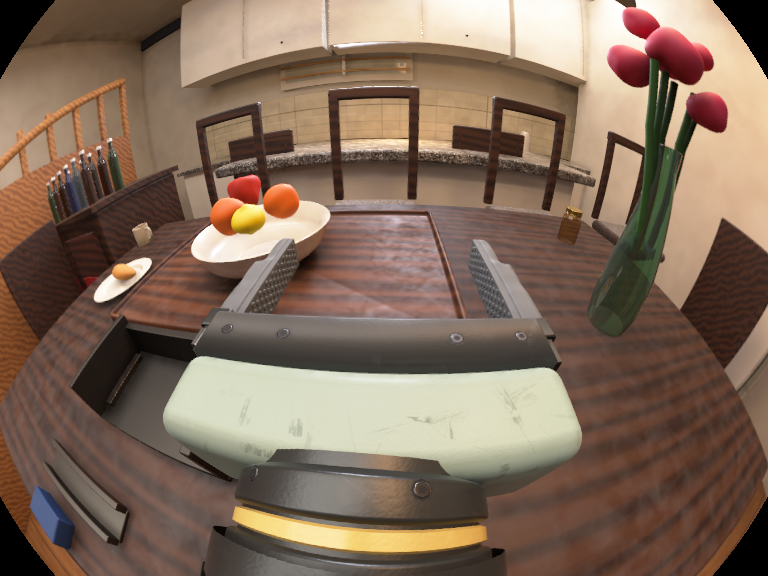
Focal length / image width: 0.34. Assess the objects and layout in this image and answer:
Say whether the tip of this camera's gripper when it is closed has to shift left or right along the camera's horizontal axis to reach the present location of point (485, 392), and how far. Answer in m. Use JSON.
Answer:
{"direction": "right", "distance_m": 0.025}

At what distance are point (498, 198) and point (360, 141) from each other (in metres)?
1.01

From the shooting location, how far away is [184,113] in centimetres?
215.0

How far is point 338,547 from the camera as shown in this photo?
2.5cm

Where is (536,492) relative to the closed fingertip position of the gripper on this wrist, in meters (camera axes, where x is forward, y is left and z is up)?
(0.043, -0.180, -0.263)

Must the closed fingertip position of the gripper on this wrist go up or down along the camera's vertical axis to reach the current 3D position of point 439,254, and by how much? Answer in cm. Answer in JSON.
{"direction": "up", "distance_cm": 5.8}

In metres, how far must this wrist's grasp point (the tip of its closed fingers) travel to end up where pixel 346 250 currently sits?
0.50

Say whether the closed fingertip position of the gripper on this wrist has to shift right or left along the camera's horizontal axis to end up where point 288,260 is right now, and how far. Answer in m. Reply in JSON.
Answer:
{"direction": "left", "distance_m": 0.056}

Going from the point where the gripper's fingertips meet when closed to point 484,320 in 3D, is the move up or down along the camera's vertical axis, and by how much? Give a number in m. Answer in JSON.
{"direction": "down", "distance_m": 0.033}

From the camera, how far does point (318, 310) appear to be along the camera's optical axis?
46.3cm

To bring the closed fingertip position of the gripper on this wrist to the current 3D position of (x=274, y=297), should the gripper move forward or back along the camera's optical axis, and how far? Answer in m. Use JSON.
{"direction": "back", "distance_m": 0.031}

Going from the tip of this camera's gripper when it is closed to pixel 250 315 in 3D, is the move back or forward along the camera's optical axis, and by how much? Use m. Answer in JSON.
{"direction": "back", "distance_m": 0.083}

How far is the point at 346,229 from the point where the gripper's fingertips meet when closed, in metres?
0.62

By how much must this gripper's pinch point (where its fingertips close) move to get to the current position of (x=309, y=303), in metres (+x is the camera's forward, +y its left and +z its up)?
(0.317, 0.138, -0.052)

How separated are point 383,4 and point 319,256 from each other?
2.42m

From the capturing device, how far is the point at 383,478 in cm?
3.5

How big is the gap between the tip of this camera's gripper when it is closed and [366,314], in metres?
0.30

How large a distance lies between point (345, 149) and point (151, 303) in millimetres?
1104

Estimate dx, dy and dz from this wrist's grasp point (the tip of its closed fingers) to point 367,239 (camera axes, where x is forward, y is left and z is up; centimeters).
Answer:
(53.4, 4.3, 10.7)

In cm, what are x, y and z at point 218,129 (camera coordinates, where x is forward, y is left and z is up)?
(223.4, 191.3, 183.2)
